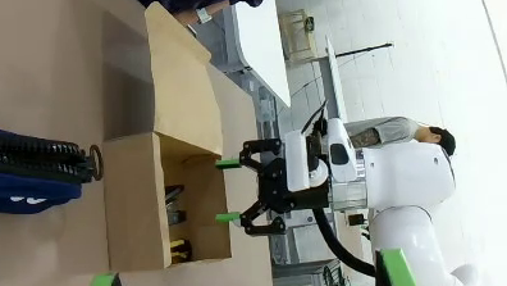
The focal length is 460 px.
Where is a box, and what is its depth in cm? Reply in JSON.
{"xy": [152, 151], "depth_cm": 59.5}
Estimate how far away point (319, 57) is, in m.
4.081
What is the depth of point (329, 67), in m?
3.671
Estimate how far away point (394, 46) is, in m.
4.423
